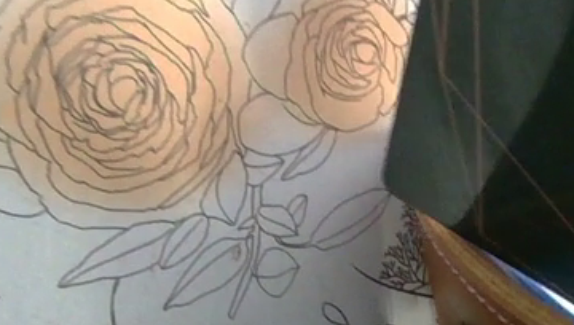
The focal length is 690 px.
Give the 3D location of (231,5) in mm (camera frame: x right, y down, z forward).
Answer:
(-8, -25, 118)

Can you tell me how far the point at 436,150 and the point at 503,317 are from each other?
3.4cm

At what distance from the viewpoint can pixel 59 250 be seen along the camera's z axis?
0.111 meters

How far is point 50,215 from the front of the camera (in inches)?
4.32

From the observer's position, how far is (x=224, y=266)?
0.410 feet

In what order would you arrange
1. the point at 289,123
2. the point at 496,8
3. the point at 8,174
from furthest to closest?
the point at 289,123 > the point at 8,174 > the point at 496,8

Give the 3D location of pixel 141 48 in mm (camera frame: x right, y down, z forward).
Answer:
(-21, -17, 112)

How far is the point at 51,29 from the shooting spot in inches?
4.17

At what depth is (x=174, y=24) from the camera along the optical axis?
114 mm

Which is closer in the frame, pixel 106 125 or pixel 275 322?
pixel 106 125

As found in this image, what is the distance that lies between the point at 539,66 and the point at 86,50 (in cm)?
6.6

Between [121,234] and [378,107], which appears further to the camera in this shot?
[378,107]

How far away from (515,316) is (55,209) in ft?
0.235

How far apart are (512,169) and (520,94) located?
1.1 centimetres

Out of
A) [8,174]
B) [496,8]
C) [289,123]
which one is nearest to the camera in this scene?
[496,8]

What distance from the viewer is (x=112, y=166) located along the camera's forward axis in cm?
11.3

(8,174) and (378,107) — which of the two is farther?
(378,107)

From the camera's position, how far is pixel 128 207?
115 millimetres

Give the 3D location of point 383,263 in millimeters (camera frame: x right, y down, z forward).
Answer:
(20, 21, 143)

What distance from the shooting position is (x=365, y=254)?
140mm

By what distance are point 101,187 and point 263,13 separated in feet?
0.127

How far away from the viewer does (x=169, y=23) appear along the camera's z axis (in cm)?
11.4

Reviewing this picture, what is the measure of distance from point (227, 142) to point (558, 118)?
6.1cm
